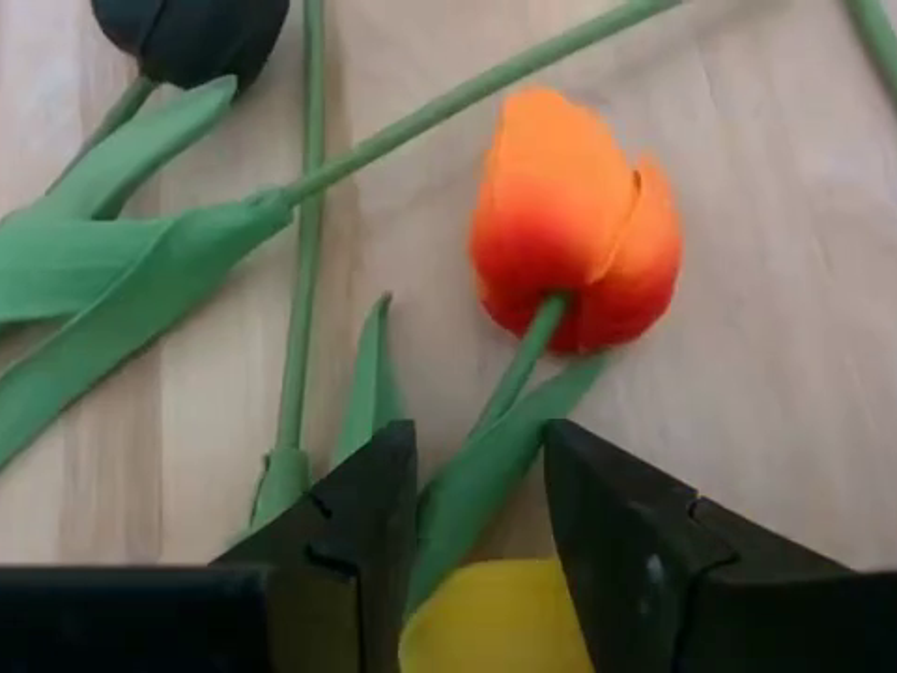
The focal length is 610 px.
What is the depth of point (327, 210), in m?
0.136
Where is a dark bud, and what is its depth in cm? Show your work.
Pixel: (199, 40)
Edges: (116, 45), (273, 45)
Size in the image = 273 - 116 = 157 px
Real size ≈ 3.3 cm
Depth = focal length · real size / size in the image = 610 · 3.3 / 157 = 12.8 cm
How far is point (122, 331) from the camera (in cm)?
12.9
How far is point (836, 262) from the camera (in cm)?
11.9
